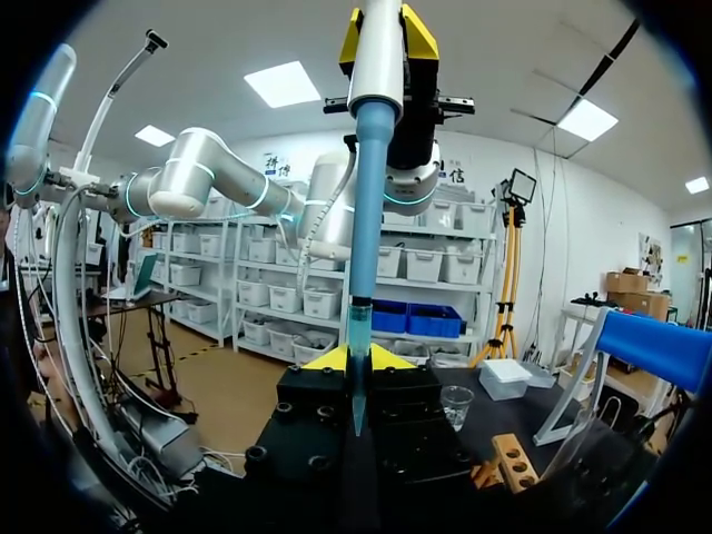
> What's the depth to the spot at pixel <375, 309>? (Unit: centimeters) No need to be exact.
about 216 cm
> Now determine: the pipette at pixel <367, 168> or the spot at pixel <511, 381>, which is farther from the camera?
the spot at pixel <511, 381>
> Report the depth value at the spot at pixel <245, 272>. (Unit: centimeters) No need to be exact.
about 255 cm
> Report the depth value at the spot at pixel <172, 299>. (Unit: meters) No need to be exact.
about 1.08 m
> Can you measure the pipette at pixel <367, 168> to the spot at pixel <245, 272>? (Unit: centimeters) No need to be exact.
about 283 cm
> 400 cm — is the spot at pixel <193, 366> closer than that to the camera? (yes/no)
yes
